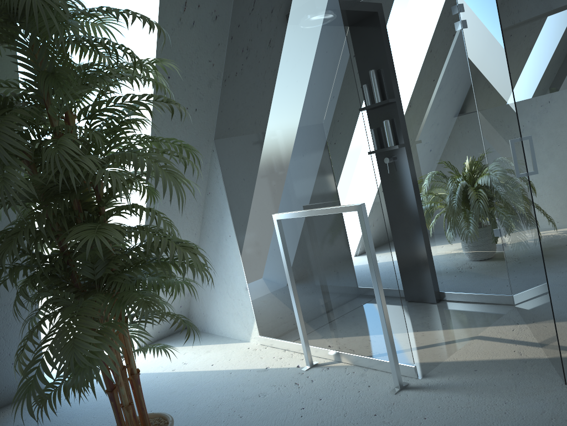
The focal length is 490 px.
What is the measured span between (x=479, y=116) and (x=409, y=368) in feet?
4.80

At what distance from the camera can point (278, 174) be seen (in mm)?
2715

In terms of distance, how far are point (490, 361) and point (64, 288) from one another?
73.7 inches

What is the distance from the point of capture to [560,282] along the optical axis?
10.2 ft

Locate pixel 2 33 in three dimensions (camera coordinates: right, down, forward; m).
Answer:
(-0.88, -0.56, 1.54)

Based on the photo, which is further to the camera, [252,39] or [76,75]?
[252,39]

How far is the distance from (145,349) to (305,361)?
103 cm

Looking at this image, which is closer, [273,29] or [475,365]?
[475,365]

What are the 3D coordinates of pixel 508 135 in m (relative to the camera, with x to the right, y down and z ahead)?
(0.96, -0.33, 2.09)

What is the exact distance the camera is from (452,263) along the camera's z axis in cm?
317

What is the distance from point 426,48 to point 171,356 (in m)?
2.61

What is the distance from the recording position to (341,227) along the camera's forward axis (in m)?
2.44

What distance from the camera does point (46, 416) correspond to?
283 centimetres

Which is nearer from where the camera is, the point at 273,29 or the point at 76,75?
the point at 76,75

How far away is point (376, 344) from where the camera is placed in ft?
7.99

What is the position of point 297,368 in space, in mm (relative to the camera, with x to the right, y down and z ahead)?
(78, 857, 2711)

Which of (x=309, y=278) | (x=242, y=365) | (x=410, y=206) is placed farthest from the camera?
(x=410, y=206)

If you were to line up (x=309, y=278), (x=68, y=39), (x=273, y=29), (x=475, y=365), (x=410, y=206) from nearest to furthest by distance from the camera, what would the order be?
(x=68, y=39) < (x=475, y=365) < (x=273, y=29) < (x=309, y=278) < (x=410, y=206)

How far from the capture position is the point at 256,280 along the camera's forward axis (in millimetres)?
3105

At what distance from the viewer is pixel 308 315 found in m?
2.79

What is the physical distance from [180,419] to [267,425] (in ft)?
1.66

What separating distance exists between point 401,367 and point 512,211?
92cm

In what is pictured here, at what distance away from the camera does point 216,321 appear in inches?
142
